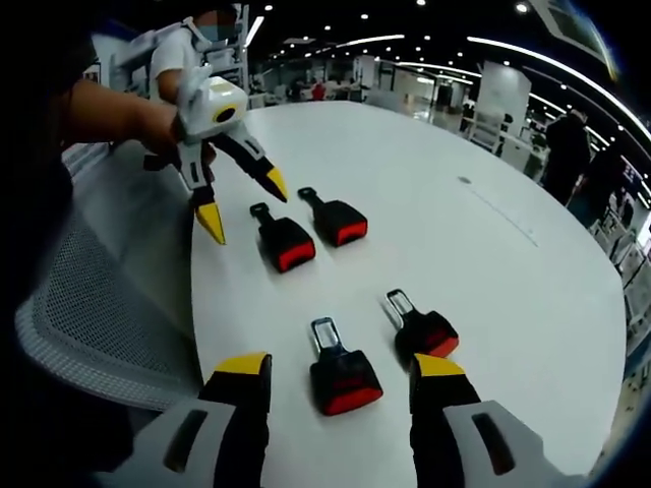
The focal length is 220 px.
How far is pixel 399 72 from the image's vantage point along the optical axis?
348.2cm

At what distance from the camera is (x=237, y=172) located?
0.45 metres

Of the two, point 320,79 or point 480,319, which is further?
point 320,79

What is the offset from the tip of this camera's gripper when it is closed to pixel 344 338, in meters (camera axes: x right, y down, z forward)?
(0.008, 0.021, 0.070)

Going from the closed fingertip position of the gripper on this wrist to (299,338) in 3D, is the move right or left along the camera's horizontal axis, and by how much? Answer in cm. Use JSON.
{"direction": "left", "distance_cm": 3.5}

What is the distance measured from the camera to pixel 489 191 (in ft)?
1.44

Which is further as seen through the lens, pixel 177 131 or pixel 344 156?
pixel 344 156

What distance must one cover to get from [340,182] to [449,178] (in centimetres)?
28.5

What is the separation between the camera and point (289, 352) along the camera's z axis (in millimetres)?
184

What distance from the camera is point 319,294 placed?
231 mm

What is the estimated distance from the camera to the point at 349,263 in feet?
0.86

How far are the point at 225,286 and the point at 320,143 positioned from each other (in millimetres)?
514

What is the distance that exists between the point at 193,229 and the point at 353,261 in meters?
0.26

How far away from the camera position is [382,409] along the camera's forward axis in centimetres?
14.6

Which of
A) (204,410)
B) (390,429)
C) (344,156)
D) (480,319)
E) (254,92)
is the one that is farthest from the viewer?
(254,92)

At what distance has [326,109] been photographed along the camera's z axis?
1122 mm

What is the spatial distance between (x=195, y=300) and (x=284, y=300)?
111 mm

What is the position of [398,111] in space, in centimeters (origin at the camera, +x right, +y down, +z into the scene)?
(51.3, -109.1, 135.9)

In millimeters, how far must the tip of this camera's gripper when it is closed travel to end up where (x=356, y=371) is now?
40

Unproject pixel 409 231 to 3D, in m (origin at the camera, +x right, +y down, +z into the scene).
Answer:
(0.116, -0.031, 0.308)

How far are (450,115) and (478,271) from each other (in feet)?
15.63

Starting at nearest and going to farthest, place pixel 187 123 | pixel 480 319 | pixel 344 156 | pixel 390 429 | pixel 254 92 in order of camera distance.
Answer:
pixel 390 429
pixel 187 123
pixel 480 319
pixel 344 156
pixel 254 92

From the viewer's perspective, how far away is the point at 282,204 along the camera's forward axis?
349mm

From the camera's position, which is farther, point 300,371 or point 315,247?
point 315,247

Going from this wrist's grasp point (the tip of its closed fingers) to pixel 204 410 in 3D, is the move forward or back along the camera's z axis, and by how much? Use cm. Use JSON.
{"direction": "back", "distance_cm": 7.6}

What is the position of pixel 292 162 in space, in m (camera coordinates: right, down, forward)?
(-0.094, -0.215, 0.479)

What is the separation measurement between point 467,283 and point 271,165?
0.945ft
